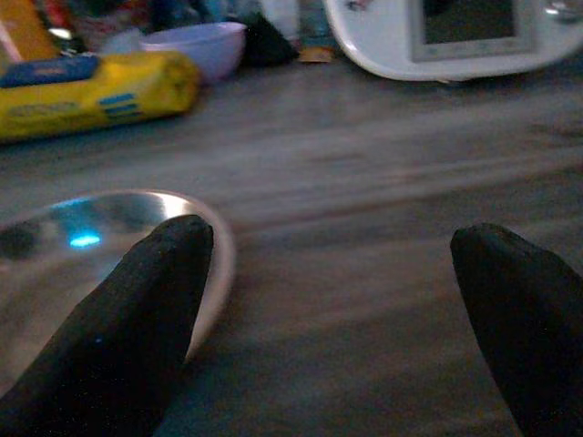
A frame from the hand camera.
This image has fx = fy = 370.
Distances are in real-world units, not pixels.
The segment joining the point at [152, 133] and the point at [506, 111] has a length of 0.327 metres.
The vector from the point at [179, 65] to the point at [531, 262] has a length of 0.396 metres.
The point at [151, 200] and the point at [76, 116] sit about 0.216 metres from each other.
